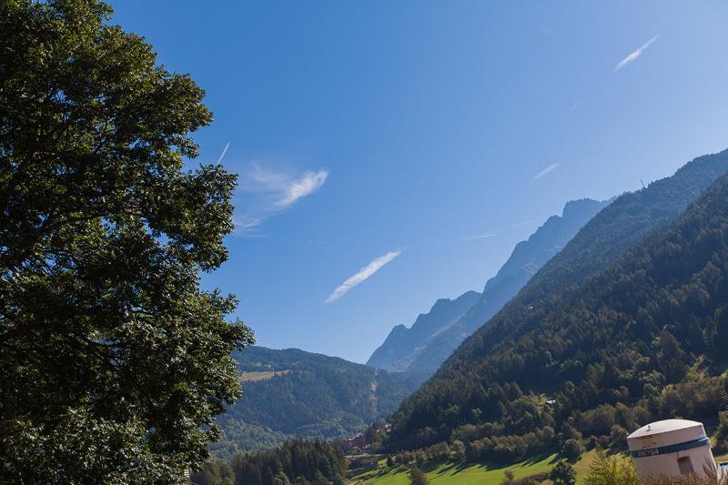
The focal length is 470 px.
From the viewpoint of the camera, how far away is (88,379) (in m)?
13.2

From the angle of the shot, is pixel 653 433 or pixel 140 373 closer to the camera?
pixel 140 373

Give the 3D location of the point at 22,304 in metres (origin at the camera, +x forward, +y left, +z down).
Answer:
(11.51, 8.38, 1.52)

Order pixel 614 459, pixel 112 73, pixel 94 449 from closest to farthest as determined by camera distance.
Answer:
1. pixel 94 449
2. pixel 112 73
3. pixel 614 459

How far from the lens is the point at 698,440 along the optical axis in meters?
42.6

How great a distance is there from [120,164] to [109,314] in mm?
4015

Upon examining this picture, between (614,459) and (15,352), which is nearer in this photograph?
(15,352)

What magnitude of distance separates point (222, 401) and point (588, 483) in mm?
41030

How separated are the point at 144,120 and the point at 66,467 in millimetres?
8561

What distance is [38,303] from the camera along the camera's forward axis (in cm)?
1118

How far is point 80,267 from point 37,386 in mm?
3856

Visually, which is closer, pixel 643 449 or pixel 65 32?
pixel 65 32

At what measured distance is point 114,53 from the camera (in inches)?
479

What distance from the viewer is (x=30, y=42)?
11367 millimetres

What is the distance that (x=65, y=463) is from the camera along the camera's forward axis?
31.9 feet

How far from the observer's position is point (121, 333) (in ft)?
40.0

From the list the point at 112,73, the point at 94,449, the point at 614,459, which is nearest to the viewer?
the point at 94,449

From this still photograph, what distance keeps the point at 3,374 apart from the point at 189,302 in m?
4.64

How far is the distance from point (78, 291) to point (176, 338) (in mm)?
2610

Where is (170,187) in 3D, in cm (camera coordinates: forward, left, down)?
(1298, 535, -151)

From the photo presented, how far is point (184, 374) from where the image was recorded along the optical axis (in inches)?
488

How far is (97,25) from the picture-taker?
12883 mm

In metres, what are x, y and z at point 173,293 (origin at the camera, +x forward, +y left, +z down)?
(12.48, 5.07, 1.36)
